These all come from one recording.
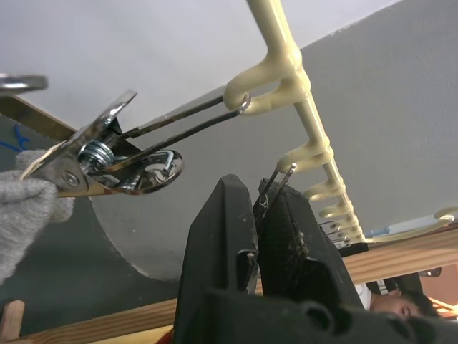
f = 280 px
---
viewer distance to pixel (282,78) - 9.5 centimeters
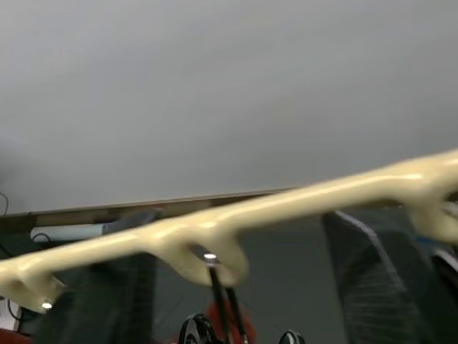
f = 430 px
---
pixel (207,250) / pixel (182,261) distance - 0.5 centimeters
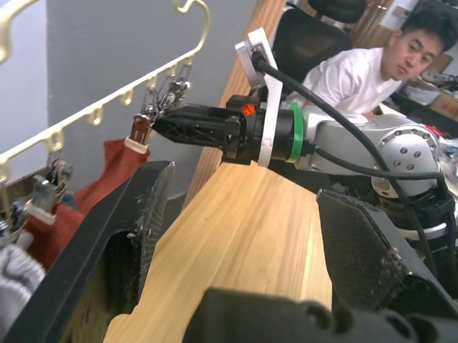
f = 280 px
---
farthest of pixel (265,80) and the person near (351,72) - The person near (351,72)
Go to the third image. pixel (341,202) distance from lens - 9.2 centimeters
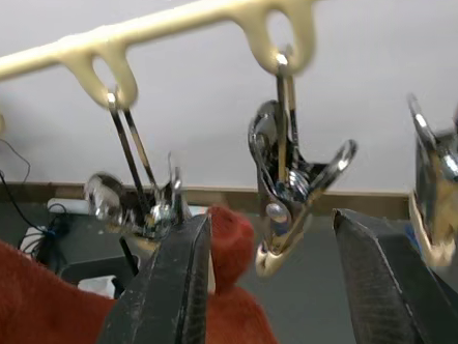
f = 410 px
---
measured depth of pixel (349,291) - 9.0 centimeters
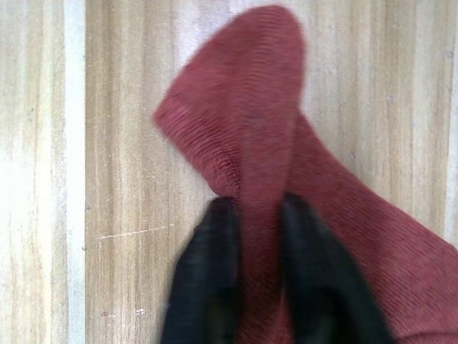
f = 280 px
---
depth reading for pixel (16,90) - 12.8 centimeters
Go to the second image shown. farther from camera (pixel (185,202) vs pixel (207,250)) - Pixel (185,202)
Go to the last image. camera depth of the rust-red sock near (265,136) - 8.9 centimeters
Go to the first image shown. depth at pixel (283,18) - 8.7 centimeters
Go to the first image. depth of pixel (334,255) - 6.8 centimeters
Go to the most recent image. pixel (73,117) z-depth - 12.8 centimeters
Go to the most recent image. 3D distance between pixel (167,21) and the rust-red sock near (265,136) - 7.9 centimeters
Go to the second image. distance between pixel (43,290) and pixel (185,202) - 104.3 centimeters
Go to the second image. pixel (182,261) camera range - 7.3 centimeters
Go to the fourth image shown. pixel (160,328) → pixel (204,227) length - 3.1 centimeters
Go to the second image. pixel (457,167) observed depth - 6.6 centimeters
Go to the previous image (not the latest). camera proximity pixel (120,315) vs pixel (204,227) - Pixel (120,315)
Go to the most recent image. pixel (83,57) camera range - 12.6 centimeters
